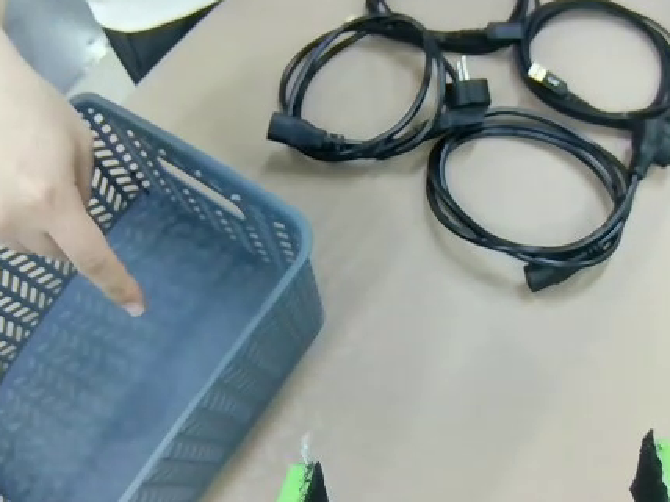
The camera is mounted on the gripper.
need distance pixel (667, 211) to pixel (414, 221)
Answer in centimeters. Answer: 21.3 cm
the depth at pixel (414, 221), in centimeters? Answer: 43.1 cm
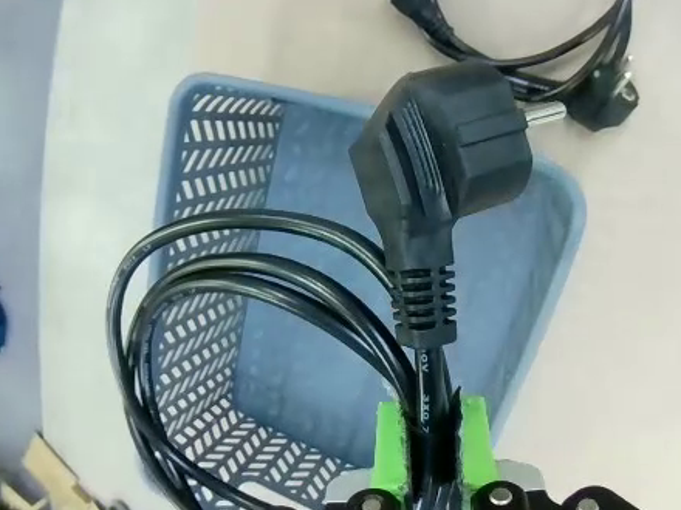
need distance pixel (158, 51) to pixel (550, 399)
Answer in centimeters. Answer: 137.9 cm
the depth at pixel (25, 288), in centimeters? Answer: 183.6 cm
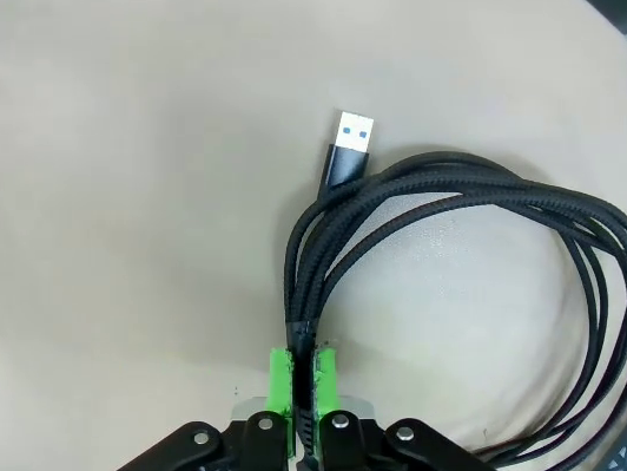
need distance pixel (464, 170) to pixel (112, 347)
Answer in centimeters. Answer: 15.5 cm
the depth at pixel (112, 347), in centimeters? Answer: 16.1 cm
